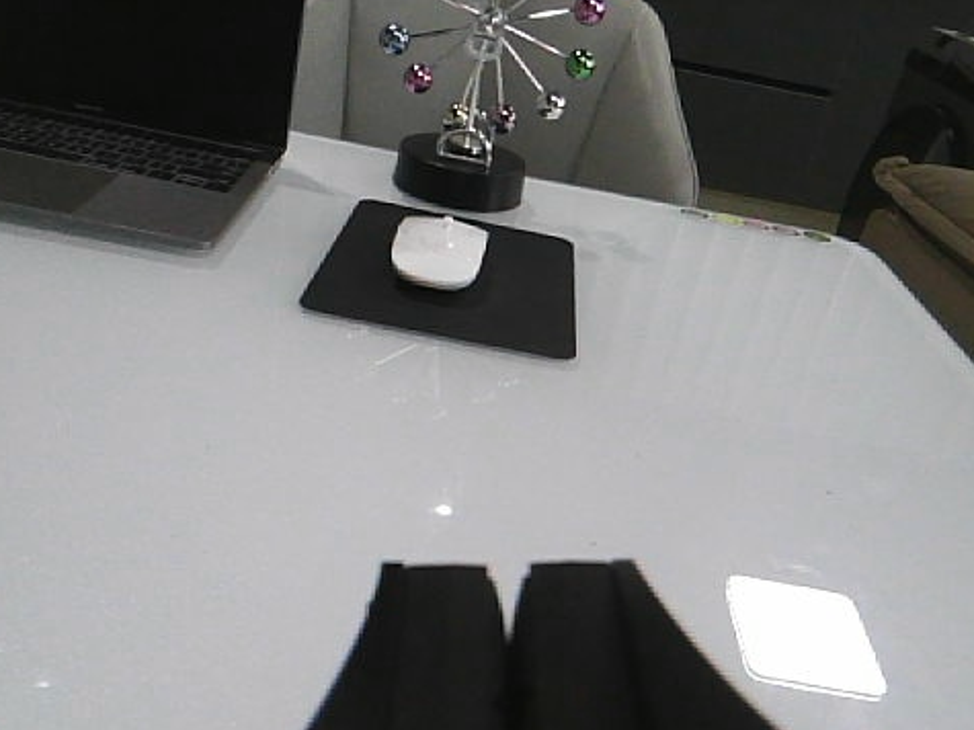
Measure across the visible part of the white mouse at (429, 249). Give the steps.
True size ≈ 5.7 cm
Opposite edges: (393, 240), (481, 262)
Apparent size = sqrt((481 - 393)^2 + (262 - 240)^2) = 91 px
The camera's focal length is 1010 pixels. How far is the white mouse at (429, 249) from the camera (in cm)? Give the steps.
Depth = focal length * true size / apparent size = 1010 * 5.7 / 91 = 63.3 cm
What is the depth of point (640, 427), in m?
0.53
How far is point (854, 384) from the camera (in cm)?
63.4
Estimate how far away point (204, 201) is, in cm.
66.7
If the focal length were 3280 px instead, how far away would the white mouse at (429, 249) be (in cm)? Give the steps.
Depth = focal length * true size / apparent size = 3280 * 5.7 / 91 = 205.5 cm
